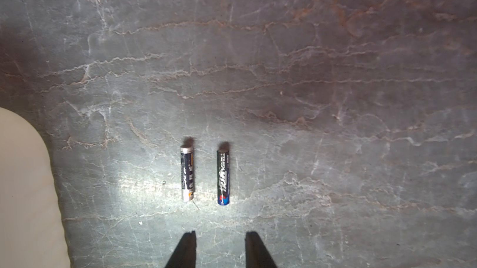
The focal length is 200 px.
1. How far should I advance the hand so its fingertips are level with the battery near (186, 149)? A rough figure will do. Write numbers in words.
Seven centimetres.
2. From the wrist camera's point of view, how high or low is the battery near (186, 149) relative to the gripper's aim? A rough figure will do. Write numbers in words.
Up by one centimetre.
3. The battery near (186, 149) sits on which side of the fingers, left or right?
Left.
